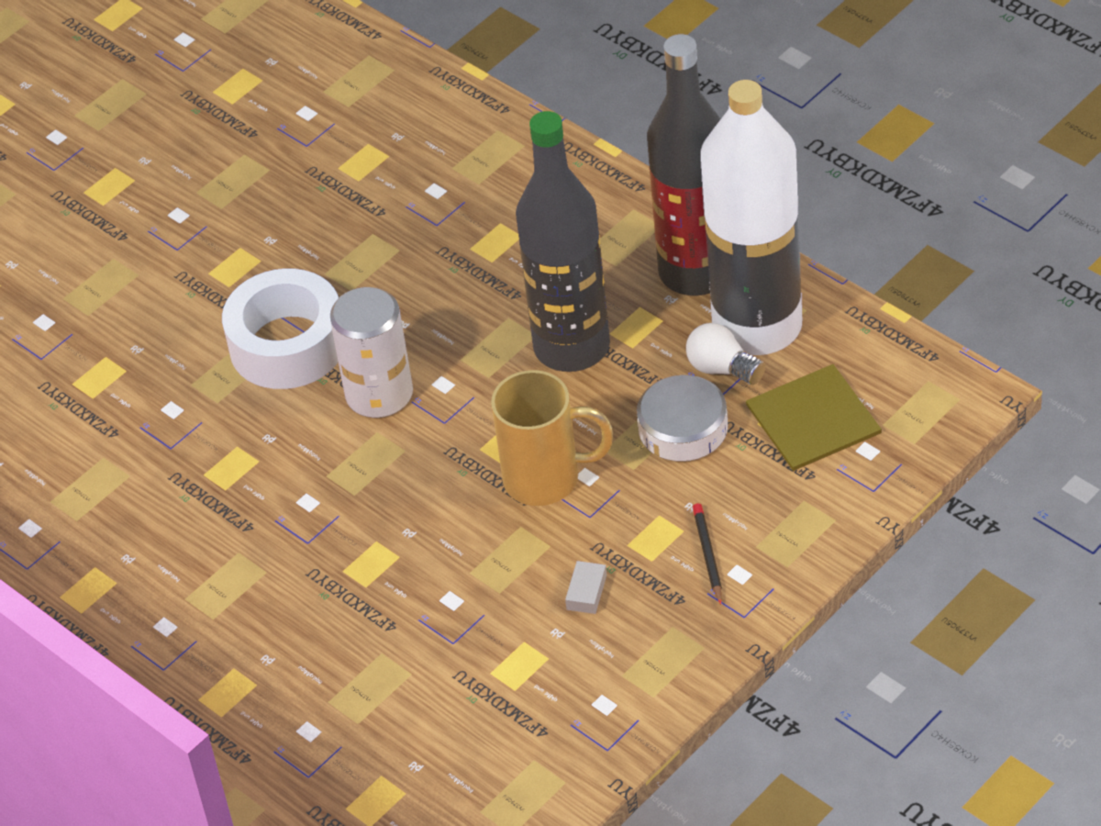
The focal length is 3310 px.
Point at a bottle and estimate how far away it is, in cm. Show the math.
Pixel: (561, 257)
Edges: (520, 245), (598, 237)
Size in the image = √((598 − 520)² + (245 − 237)²) = 78 px
True size ≈ 7.4 cm
Distance from the camera = focal length × true size ÷ size in the image = 3310 × 7.4 ÷ 78 = 314.0 cm
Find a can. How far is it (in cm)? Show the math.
Pixel: (372, 351)
Edges: (337, 358), (405, 346)
Size in the image = √((405 − 337)² + (358 − 346)²) = 69 px
True size ≈ 6.5 cm
Distance from the camera = focal length × true size ÷ size in the image = 3310 × 6.5 ÷ 69 = 311.8 cm
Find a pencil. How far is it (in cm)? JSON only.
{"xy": [707, 550], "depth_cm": 305.2}
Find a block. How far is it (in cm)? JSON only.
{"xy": [585, 587], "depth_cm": 302.8}
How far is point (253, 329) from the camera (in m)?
3.28
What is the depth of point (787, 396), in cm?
316.9
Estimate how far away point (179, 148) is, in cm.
347.1
